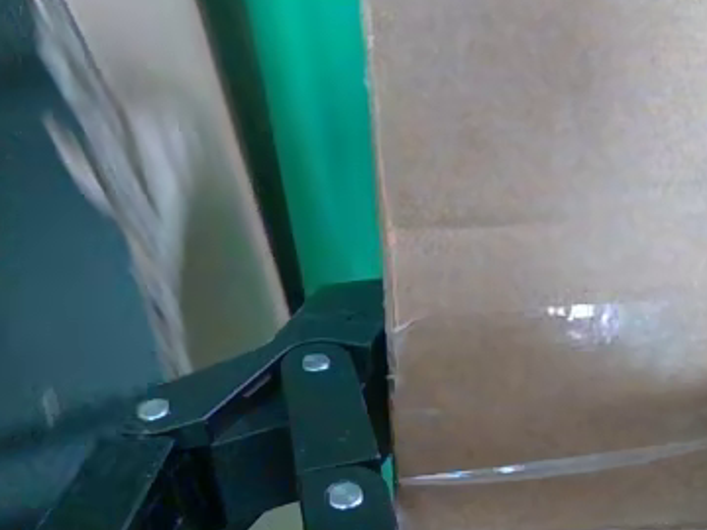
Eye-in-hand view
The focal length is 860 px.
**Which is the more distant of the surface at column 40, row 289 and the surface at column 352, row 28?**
The surface at column 40, row 289.

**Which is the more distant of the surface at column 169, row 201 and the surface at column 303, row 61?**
The surface at column 303, row 61.

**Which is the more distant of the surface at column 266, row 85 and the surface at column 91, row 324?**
The surface at column 91, row 324.

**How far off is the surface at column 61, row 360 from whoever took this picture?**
0.477 m.

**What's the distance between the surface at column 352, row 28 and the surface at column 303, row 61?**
0.027 m.

